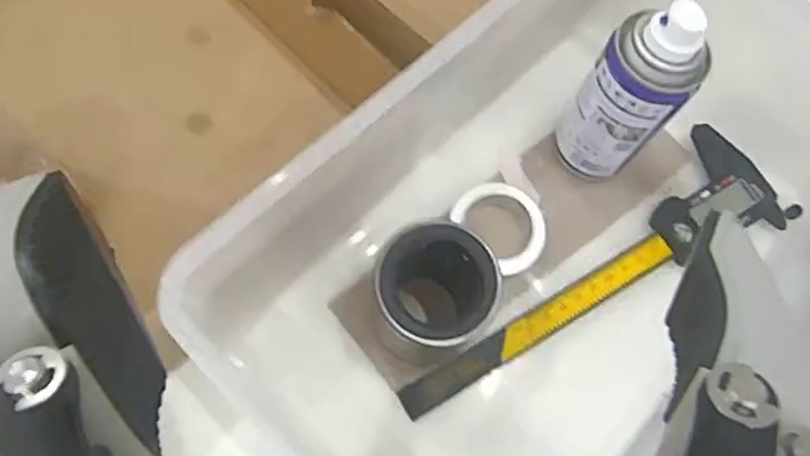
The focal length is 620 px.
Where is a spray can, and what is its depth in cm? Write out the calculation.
Position in the image: (630, 96)
Endpoints: (599, 54), (668, 120)
Span in pixels = √((668 - 599)² + (120 - 54)²) = 95 px
Physical span ≈ 4.1 cm
Distance = focal length · physical span / span in pixels = 620 · 4.1 / 95 = 26.8 cm
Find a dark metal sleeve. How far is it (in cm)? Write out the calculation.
Position in the image: (435, 298)
Endpoints: (387, 323), (484, 245)
Span in pixels = √((484 - 387)² + (323 - 245)²) = 124 px
Physical span ≈ 4.9 cm
Distance = focal length · physical span / span in pixels = 620 · 4.9 / 124 = 24.5 cm
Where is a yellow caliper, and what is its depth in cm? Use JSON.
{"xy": [584, 293], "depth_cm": 30.7}
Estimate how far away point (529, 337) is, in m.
0.30
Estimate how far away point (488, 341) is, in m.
0.30
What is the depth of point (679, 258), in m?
0.32
